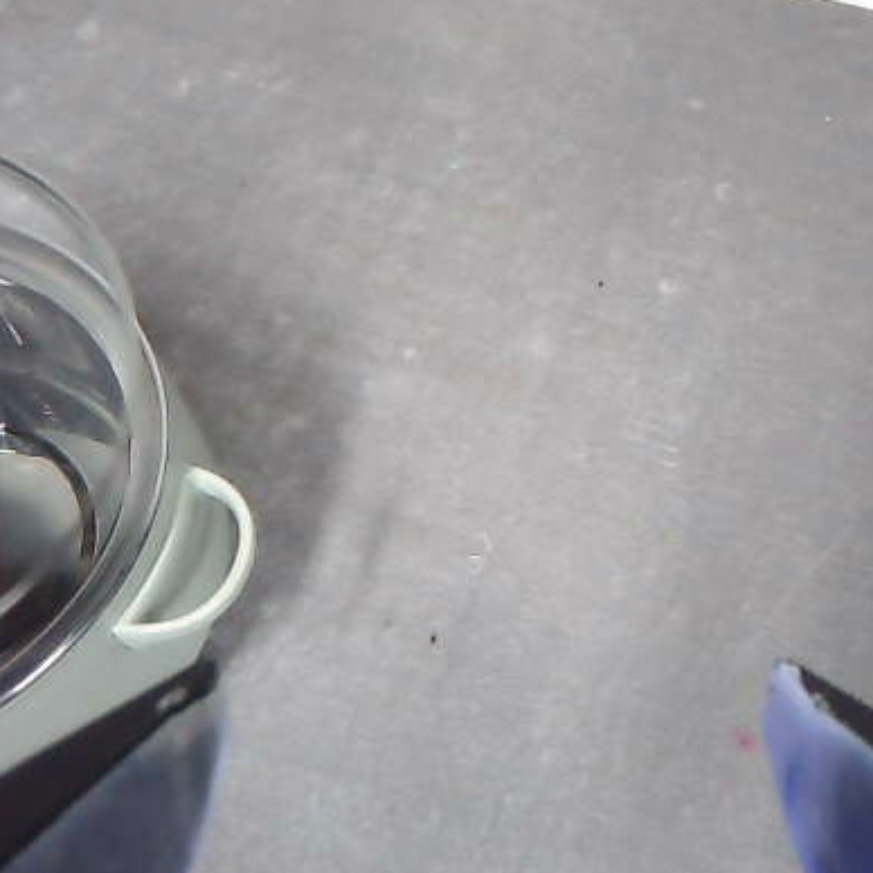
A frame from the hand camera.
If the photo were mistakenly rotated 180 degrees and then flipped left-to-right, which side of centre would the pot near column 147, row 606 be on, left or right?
left

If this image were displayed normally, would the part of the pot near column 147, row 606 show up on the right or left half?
left

